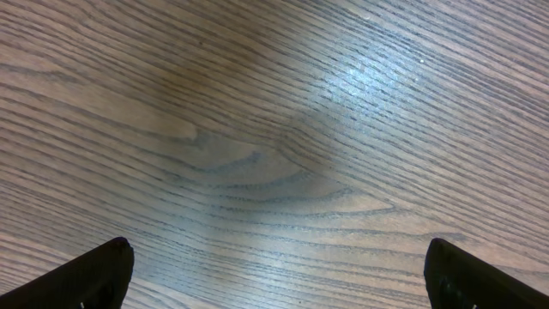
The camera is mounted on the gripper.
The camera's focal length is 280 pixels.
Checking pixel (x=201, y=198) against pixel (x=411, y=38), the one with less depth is pixel (x=411, y=38).
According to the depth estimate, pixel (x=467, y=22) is 0.149 m from the camera.
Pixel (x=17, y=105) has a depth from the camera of 0.164 m.
